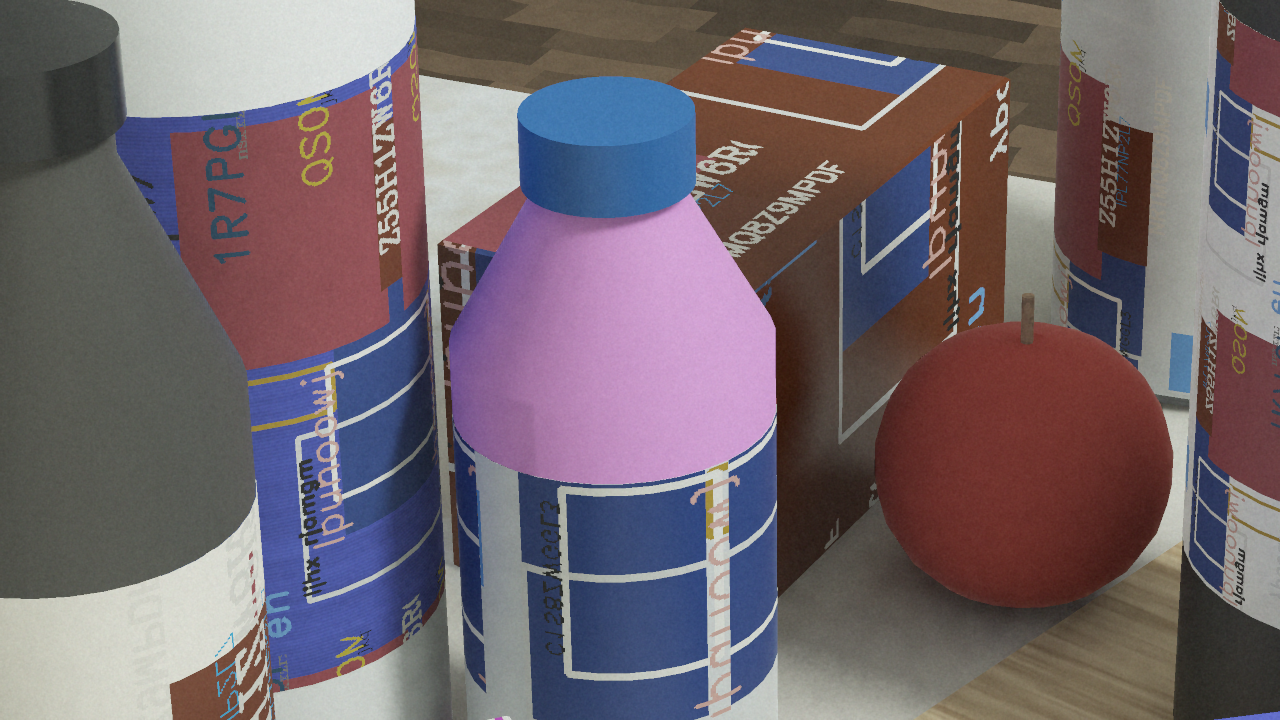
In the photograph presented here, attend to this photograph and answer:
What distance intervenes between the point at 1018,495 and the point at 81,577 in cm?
23.3

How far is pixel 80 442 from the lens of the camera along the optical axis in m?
0.506

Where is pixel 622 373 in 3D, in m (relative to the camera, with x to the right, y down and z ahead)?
(-0.003, 0.002, 0.593)

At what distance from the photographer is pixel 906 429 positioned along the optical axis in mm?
702

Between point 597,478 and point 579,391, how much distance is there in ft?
0.052

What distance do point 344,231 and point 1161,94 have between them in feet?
0.773

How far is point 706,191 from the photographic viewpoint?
724 mm

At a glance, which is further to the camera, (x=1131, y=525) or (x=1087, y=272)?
(x=1087, y=272)

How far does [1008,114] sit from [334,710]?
0.231 metres

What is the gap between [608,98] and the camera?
60.4cm

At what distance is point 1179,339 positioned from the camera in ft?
2.576

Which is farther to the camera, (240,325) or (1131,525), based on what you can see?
(1131,525)

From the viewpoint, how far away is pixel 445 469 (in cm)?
77.8

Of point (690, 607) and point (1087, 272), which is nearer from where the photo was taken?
point (690, 607)

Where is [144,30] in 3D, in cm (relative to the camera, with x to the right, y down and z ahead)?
(-7.9, -5.2, 56.6)

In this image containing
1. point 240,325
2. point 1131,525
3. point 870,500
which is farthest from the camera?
point 870,500

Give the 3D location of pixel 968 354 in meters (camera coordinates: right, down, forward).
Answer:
(0.065, -0.001, 0.703)

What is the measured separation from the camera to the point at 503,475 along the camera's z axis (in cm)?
60.7

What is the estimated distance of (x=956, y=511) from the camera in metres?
0.693

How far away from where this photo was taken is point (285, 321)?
593 millimetres

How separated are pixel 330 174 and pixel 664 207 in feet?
0.183

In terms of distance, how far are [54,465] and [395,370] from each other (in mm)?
118

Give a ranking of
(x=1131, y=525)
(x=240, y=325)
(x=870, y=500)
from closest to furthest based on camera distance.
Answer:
(x=240, y=325) → (x=1131, y=525) → (x=870, y=500)
